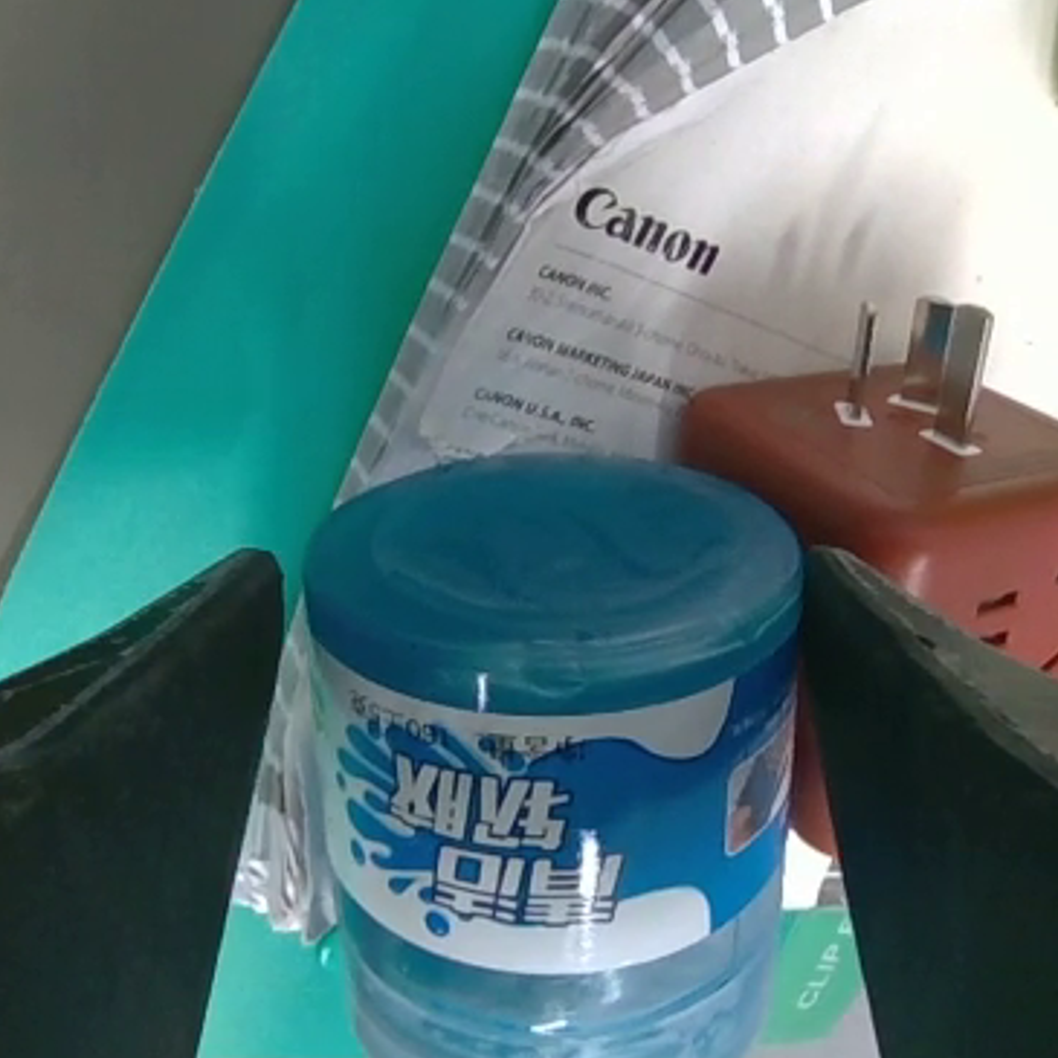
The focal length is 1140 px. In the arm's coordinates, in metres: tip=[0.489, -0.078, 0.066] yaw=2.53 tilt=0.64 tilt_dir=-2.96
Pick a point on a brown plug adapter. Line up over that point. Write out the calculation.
Brown plug adapter: pixel (1001, 514)
Spot straight below the gripper: (536, 575)
Error right in the image ~ 0.058 m
Error up in the image ~ 0.006 m
Image right, in the arm's axes = (cos(yaw), sin(yaw)) = (cos(2.53), sin(2.53)) = (-0.819, 0.574)
Image up, in the arm's axes = (-sin(yaw), cos(yaw)) = (-0.574, -0.819)
Move = error right * image right + error up * image up = 0.058 * (-0.819, 0.574) + 0.006 * (-0.574, -0.819) = (-0.051, 0.028) m
New position = tip + move = (0.489, -0.078) + (-0.051, 0.028) = (0.438, -0.050) m
Length of the move = sqrt((-0.051)**2 + 0.028**2) = 0.058 m
Lined up before moving (within 0.02 m)? 0.058 >= 0.02, so no
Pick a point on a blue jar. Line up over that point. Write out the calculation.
Blue jar: pixel (555, 636)
Spot straight below the gripper: (536, 575)
Error right in the image ~ -0.010 m
Error up in the image ~ 0.010 m, after correcting for the viewing angle (in raw pixels, the point is below the landing spot)
Image right, in the arm's axes = (cos(yaw), sin(yaw)) = (cos(2.53), sin(2.53)) = (-0.819, 0.574)
Image up, in the arm's axes = (-sin(yaw), cos(yaw)) = (-0.574, -0.819)
Move = error right * image right + error up * image up = -0.010 * (-0.819, 0.574) + 0.010 * (-0.574, -0.819) = (0.002, -0.014) m
New position = tip + move = (0.489, -0.078) + (0.002, -0.014) = (0.491, -0.092) m
Length of the move = sqrt(0.002**2 + (-0.014)**2) = 0.014 m
Lined up before moving (within 0.02 m)? 0.014 < 0.02, so yes
